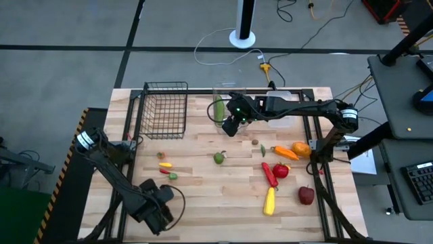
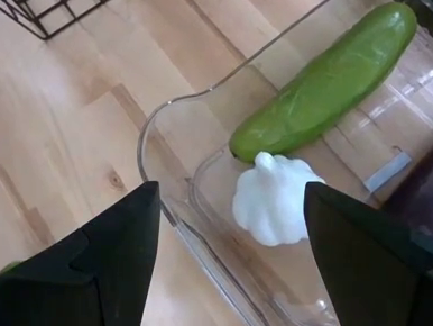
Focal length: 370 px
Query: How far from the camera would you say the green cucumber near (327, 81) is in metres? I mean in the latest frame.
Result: Around 0.242 m.
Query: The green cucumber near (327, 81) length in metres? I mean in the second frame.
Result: Around 0.158 m.
